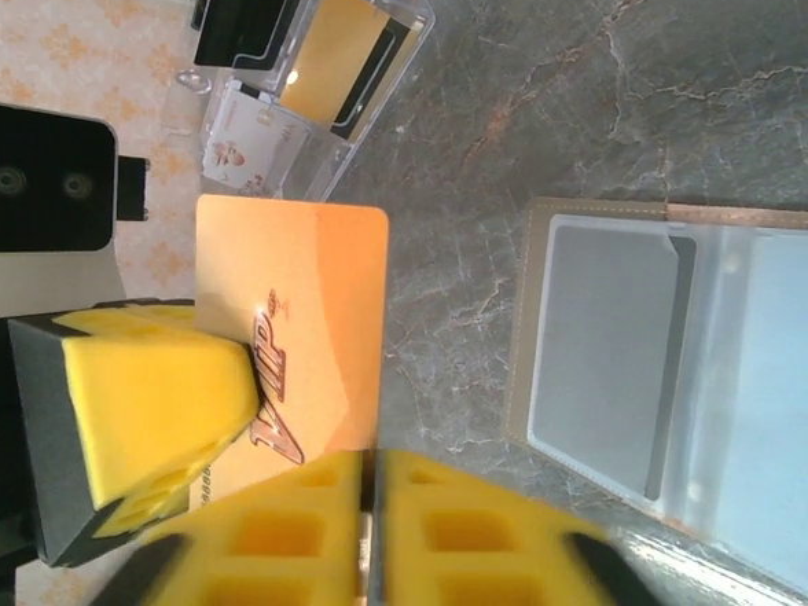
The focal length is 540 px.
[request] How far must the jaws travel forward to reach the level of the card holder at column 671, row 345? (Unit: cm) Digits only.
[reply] 7.3
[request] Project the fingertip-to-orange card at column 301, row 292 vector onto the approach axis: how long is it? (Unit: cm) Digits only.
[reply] 2.2
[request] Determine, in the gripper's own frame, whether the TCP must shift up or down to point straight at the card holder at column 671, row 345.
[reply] down
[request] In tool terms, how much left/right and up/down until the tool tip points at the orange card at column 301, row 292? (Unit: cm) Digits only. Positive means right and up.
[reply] -1.4, +2.4
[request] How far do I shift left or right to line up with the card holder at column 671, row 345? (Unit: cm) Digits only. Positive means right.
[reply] +9.3
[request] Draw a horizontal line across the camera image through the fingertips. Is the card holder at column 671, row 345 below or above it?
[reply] above
